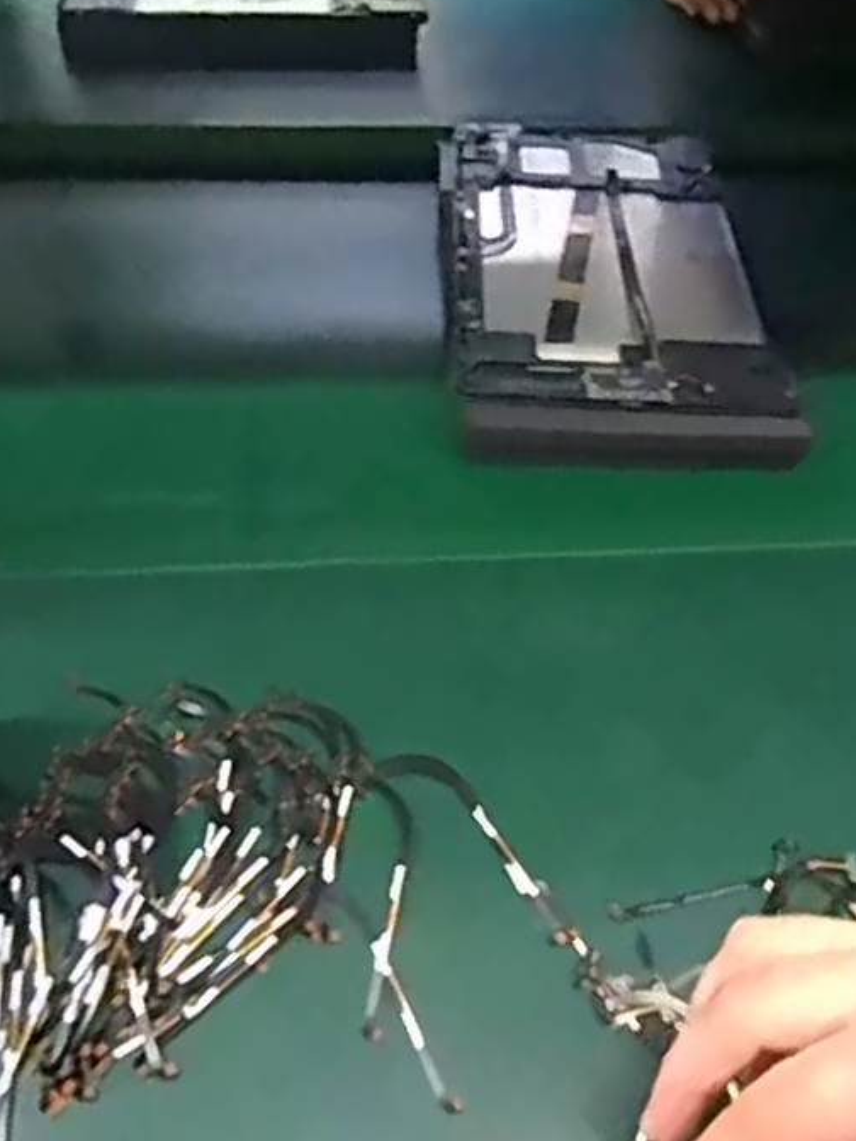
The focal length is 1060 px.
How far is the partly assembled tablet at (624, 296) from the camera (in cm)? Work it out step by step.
Opposite edges: (450, 378), (794, 378)
Physical size ≈ 18.6 cm
Apparent size = 794 − 450 = 344 px
Depth = focal length × physical size ÷ apparent size = 1060 × 18.6 ÷ 344 = 57.3 cm
